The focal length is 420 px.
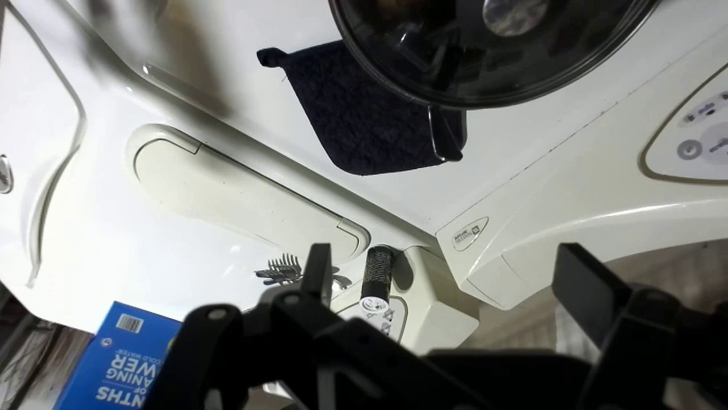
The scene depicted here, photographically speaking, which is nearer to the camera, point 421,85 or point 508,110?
point 421,85

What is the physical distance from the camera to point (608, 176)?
0.427m

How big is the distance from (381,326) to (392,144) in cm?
30.3

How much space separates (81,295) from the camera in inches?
31.08

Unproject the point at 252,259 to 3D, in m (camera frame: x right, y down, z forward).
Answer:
(-0.181, 0.082, 0.661)

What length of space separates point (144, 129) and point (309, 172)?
0.630 feet

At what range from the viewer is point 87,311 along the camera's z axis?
2.728 feet

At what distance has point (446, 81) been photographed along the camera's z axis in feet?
0.969

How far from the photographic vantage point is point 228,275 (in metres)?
0.701

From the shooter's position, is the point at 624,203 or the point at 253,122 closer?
the point at 624,203

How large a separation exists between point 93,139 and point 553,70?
508 mm

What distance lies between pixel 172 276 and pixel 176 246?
0.097 m

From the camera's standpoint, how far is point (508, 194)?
50.2cm

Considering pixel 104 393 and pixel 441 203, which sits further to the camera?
pixel 104 393

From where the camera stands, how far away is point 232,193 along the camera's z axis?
1.758 ft

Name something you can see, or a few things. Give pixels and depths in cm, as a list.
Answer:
- thin shiny utensil handle [445,134]: 45.8 cm

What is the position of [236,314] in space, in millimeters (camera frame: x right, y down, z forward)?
(-33, 27, 107)

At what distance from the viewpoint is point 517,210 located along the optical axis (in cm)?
49.1
